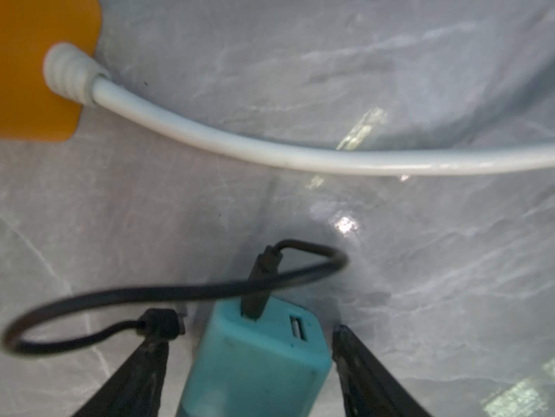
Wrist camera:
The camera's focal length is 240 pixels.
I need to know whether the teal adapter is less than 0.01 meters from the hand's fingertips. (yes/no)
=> no
